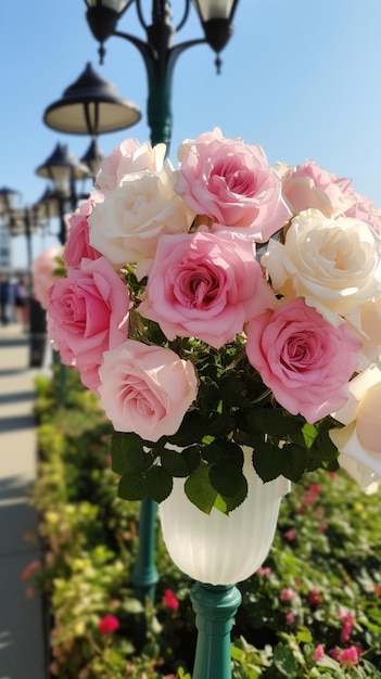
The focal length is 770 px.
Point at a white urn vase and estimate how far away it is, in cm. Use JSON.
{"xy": [223, 532], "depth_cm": 90.9}
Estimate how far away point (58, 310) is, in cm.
79.0
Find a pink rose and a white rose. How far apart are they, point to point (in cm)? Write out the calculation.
Pink rose: at (205, 286), depth ≈ 71.6 cm
White rose: at (138, 218), depth ≈ 75.5 cm
Difference in the image plane ≈ 9.5 cm
Depth difference = 75.5 - 71.6 = 3.9 cm
Straight-line distance = sqrt(difference in the image plane^2 + depth difference^2) = sqrt(9.5^2 + 3.9^2) = 10.3 cm
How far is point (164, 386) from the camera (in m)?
0.727
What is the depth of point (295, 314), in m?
0.731
